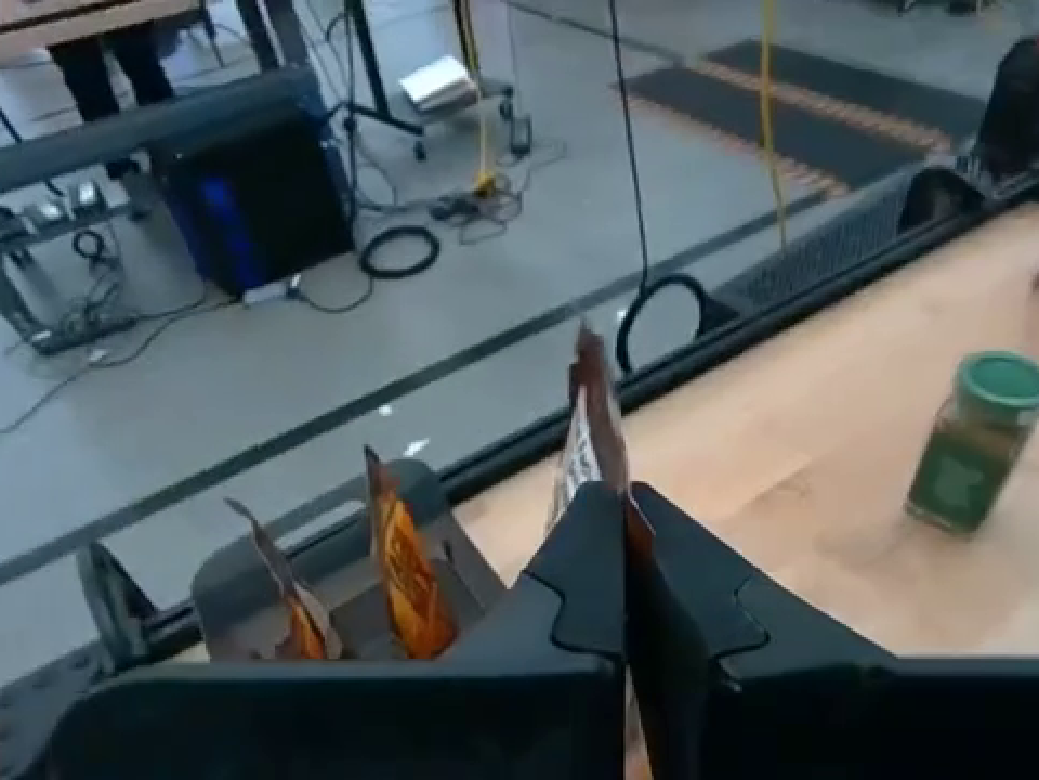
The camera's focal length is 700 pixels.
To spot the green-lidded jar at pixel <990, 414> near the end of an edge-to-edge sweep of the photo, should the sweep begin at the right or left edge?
left
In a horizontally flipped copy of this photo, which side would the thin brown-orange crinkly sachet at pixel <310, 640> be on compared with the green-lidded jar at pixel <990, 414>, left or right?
right
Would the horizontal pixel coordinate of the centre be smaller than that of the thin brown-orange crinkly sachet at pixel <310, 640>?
no
